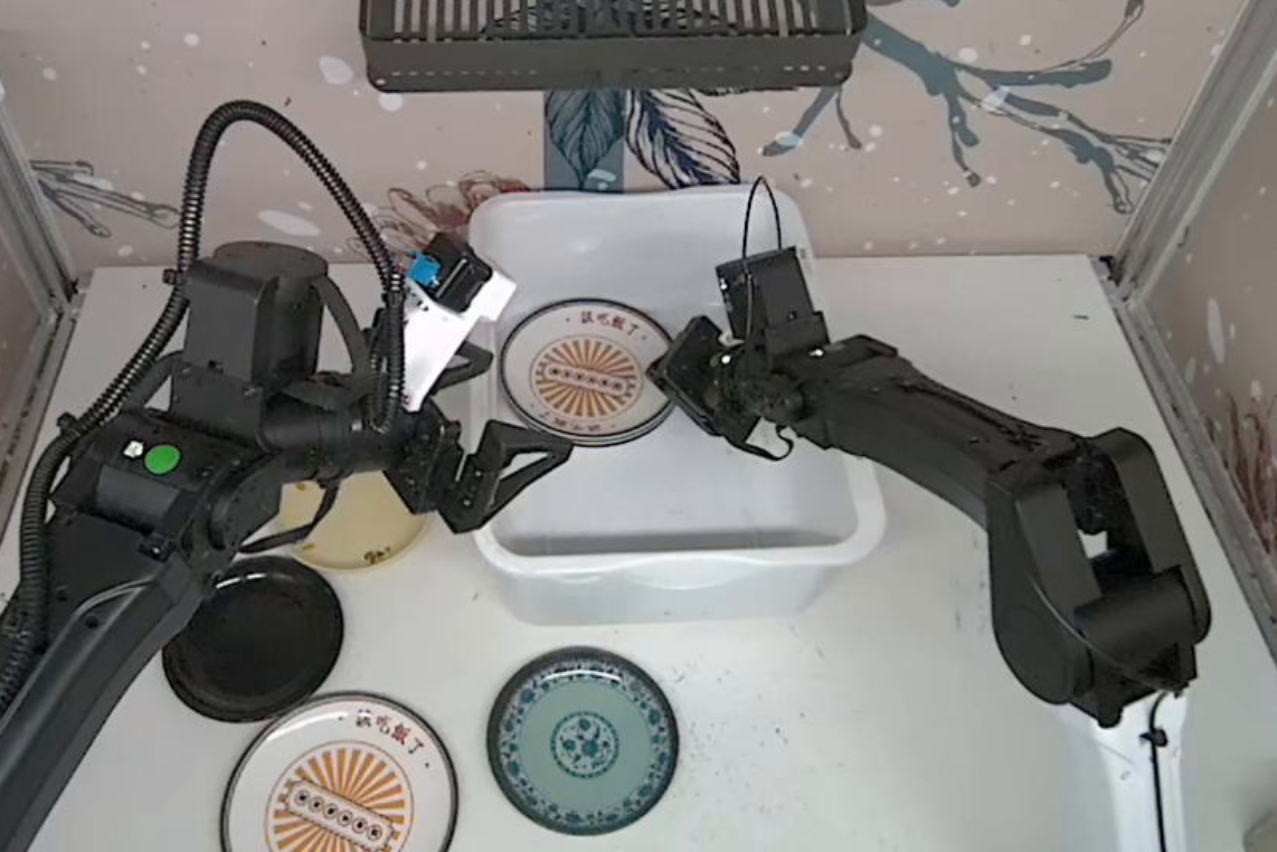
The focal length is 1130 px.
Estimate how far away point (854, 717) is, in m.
0.912
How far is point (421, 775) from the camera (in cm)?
87.8
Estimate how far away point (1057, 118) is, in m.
1.135
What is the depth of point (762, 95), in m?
1.121
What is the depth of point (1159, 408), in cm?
111.9
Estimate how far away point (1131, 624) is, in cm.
59.1
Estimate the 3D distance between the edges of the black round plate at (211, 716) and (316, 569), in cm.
14.1
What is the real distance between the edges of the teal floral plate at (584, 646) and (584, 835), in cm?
14.7
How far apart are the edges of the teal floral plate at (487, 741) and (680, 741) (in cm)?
15.3
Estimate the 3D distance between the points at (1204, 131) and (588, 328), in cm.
63.2
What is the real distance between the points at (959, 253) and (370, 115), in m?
0.664
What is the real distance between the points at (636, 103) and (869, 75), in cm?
22.4
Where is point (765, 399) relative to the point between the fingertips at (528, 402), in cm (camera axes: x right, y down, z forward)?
17.0, 0.1, 10.5
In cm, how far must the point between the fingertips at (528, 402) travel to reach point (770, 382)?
20.0
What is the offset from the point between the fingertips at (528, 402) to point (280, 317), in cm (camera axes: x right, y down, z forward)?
-12.0, -4.6, -15.4
